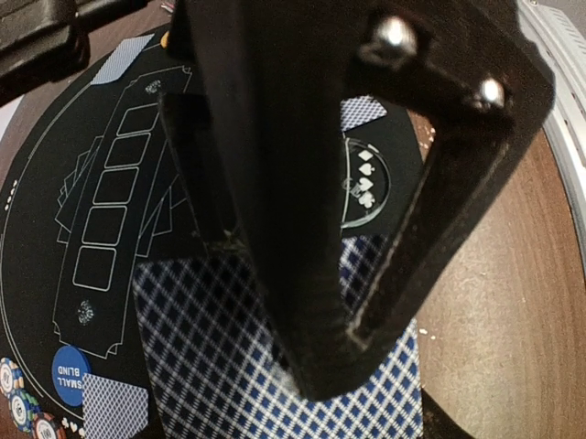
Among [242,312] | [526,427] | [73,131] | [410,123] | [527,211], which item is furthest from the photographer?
[73,131]

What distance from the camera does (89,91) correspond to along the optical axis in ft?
0.96

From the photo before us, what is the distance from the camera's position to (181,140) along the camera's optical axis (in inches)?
4.30

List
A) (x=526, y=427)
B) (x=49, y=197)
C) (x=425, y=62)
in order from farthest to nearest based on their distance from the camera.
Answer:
(x=49, y=197), (x=526, y=427), (x=425, y=62)

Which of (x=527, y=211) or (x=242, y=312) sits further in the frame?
(x=527, y=211)

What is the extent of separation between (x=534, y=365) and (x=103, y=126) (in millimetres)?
410

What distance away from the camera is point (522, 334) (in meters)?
0.15

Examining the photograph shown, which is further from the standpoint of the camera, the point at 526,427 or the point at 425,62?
the point at 526,427

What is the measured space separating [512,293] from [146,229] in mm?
251

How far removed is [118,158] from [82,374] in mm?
183

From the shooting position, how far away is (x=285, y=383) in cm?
6.1

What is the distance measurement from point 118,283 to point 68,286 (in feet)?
0.20

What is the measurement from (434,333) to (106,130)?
1.075ft

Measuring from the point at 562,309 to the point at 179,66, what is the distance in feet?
1.27

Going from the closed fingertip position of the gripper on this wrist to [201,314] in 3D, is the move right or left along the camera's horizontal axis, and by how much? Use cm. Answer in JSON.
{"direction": "left", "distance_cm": 2.1}

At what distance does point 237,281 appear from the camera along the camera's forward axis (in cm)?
6.4

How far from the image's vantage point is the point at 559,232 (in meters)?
0.16

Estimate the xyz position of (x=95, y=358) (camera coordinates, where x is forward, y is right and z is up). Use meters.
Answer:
(0.179, -0.151, -0.095)

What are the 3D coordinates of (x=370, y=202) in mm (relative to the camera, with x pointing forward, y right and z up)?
(182, 42, 16)

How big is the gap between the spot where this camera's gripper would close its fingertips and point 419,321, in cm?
9.5

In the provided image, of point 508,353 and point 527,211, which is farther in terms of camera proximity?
point 527,211

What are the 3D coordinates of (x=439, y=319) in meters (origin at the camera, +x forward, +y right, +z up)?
(0.159, 0.079, -0.052)

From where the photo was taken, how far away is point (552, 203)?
0.17 m

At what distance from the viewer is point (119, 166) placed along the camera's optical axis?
234mm

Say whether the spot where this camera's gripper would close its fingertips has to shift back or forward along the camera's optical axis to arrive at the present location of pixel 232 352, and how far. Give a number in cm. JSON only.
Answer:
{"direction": "back", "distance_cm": 3.3}

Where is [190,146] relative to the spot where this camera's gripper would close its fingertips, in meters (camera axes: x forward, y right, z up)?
(0.019, -0.044, 0.085)

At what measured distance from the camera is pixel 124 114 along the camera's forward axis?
0.846ft
